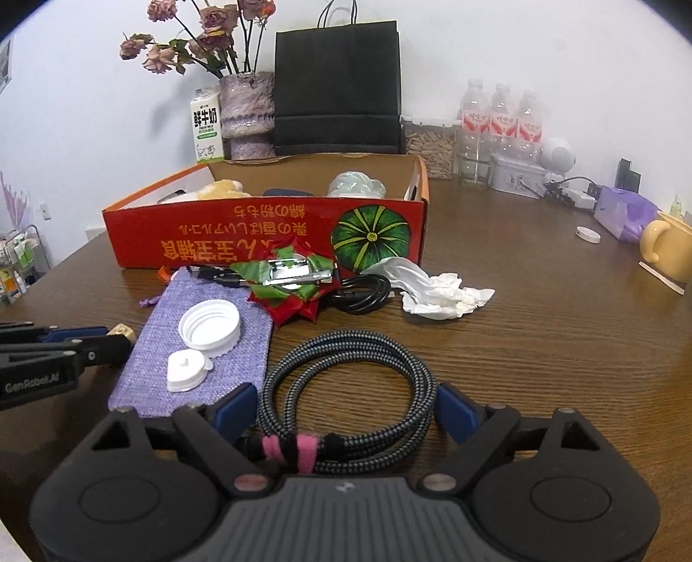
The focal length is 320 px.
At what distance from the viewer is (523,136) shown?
20.53 inches

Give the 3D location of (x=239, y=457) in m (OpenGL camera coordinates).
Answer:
(-0.024, -0.033, -0.065)

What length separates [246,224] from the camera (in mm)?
241

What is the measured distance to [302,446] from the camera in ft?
0.355

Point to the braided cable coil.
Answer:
[346, 389]

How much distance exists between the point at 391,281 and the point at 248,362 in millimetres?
114

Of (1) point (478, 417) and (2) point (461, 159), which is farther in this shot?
(2) point (461, 159)

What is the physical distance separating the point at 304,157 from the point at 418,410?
1.293 feet

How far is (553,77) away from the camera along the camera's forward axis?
0.453 m

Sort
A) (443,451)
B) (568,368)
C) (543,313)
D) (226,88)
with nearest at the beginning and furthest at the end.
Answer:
(443,451) < (568,368) < (543,313) < (226,88)

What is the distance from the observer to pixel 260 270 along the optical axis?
20.7cm

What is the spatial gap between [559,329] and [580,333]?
20 mm

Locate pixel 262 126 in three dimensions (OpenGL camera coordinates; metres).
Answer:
(-0.179, 0.390, -0.581)

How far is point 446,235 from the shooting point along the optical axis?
1.114 ft

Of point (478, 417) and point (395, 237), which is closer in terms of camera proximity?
point (478, 417)

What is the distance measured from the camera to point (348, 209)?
0.722 ft

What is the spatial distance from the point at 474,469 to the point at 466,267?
247 millimetres

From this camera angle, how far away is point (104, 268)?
12.19 inches
